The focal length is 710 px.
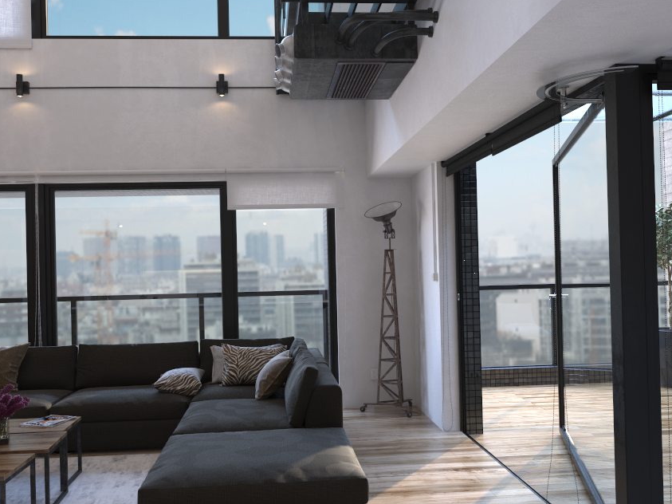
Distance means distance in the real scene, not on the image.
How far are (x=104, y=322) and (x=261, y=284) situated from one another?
142 cm

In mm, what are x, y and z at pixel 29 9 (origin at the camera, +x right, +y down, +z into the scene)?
(-2647, -2098, 6101)

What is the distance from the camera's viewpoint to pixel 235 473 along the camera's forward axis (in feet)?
10.2

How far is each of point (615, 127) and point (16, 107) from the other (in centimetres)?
510

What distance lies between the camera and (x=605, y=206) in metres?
3.27

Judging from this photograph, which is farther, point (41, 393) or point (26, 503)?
point (41, 393)

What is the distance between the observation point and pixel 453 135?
4318mm

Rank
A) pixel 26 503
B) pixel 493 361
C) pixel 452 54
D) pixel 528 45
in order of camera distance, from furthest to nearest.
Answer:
pixel 493 361 → pixel 26 503 → pixel 452 54 → pixel 528 45

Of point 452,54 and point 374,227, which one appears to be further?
point 374,227

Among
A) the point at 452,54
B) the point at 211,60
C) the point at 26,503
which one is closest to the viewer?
the point at 452,54

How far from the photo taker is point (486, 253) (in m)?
42.8

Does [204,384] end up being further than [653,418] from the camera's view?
Yes

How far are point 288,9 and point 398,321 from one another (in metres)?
2.96

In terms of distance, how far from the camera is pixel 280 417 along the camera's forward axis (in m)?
4.25

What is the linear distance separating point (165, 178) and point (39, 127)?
1157mm

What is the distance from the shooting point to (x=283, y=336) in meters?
6.33

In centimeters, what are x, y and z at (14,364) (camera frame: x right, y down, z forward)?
(-249, 87, 544)

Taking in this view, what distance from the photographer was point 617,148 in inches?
112

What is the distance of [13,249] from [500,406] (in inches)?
179

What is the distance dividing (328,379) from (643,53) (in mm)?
2494

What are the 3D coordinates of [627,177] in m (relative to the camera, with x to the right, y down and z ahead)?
(1.16, -0.30, 2.83)

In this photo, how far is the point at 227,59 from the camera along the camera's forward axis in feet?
20.5

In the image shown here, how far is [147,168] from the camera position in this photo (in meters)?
6.17
